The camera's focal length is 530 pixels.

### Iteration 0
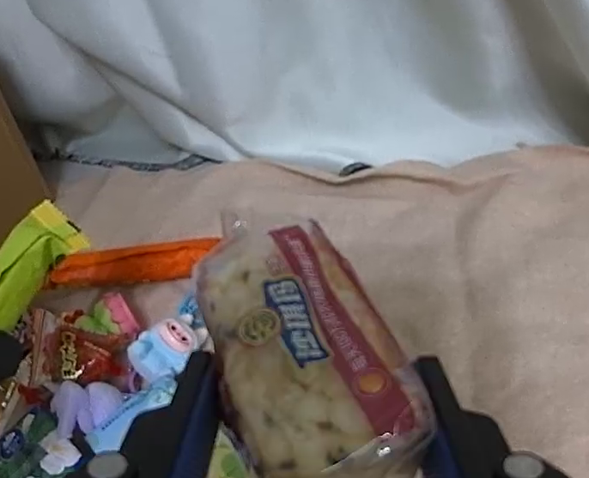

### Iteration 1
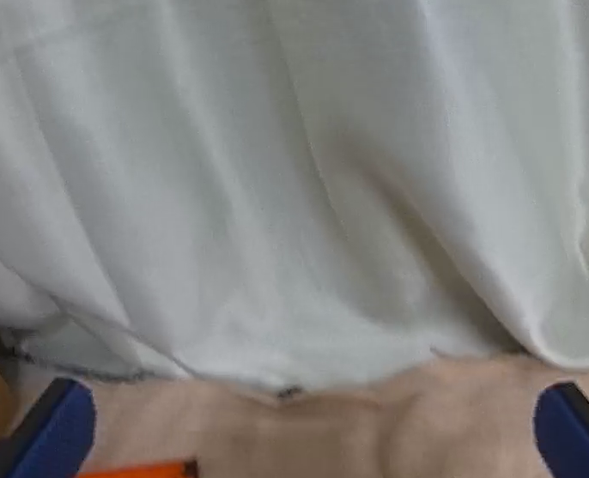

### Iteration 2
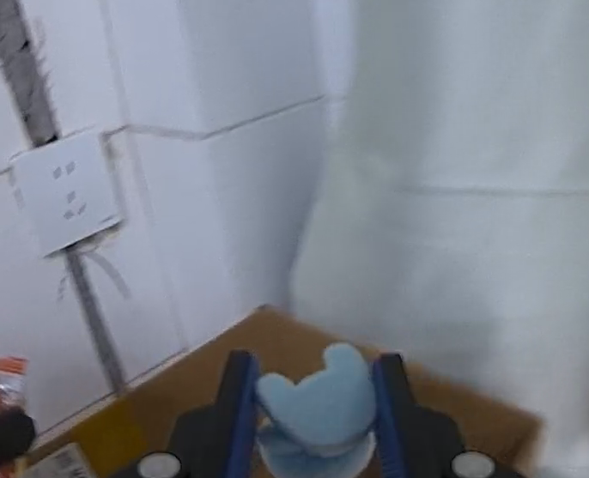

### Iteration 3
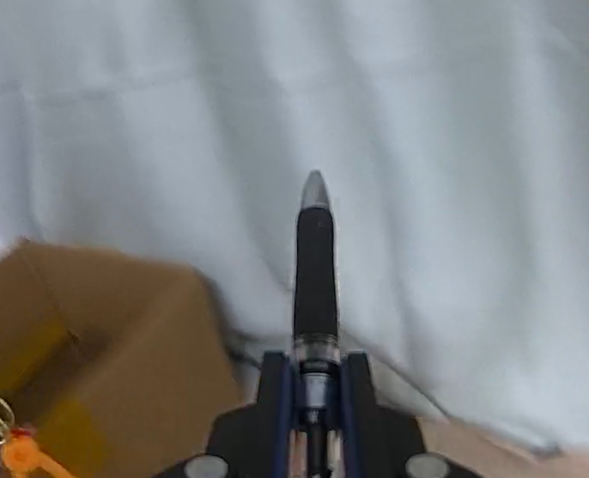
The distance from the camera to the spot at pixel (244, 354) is 545 mm.
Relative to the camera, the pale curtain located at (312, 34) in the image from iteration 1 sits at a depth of 245 mm.
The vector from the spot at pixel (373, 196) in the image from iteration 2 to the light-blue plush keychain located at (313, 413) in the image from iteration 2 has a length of 191 mm.
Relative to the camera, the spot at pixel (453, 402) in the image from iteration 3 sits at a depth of 418 mm.
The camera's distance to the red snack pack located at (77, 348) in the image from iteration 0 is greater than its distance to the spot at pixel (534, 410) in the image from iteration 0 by 51 mm.
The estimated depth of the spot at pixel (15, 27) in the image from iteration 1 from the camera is 277 mm.
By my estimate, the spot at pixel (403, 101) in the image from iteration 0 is 362 mm from the camera.
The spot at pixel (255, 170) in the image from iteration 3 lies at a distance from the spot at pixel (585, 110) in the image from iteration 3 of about 221 mm.
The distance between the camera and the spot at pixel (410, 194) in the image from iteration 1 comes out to 293 mm.
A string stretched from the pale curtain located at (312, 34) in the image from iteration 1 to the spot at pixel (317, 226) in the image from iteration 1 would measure 164 mm.
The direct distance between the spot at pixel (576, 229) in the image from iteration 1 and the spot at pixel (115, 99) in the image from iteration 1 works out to 316 mm.
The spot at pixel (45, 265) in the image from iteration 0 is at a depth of 192 mm.
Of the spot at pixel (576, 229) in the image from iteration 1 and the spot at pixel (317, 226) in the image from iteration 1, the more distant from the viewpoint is the spot at pixel (317, 226) in the image from iteration 1.
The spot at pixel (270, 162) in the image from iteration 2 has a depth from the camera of 411 mm.
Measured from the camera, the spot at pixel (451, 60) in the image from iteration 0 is 329 mm away.
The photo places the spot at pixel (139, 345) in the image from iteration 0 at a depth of 247 mm.
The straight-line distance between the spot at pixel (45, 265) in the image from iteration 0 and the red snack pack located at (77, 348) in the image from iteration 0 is 75 mm.
